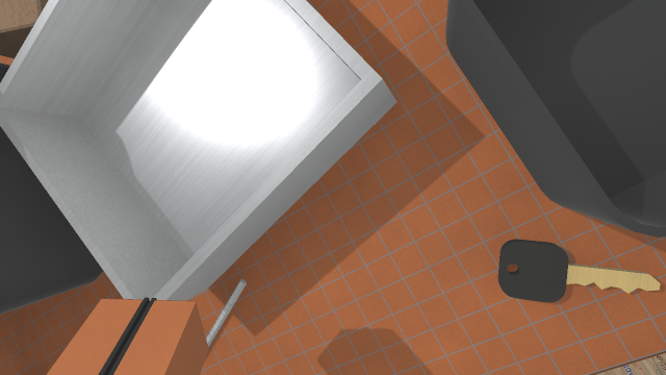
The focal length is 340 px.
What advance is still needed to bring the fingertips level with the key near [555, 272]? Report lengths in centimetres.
Estimated 2.0 centimetres.

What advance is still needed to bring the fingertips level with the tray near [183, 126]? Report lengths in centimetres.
Estimated 8.3 centimetres.

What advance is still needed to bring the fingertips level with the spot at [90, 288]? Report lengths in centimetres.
Estimated 6.3 centimetres.

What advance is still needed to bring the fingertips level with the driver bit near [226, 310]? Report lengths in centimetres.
Estimated 3.9 centimetres.

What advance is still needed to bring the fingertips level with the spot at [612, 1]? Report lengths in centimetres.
Estimated 5.8 centimetres.

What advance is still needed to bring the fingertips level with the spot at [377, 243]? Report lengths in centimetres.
Estimated 4.1 centimetres.

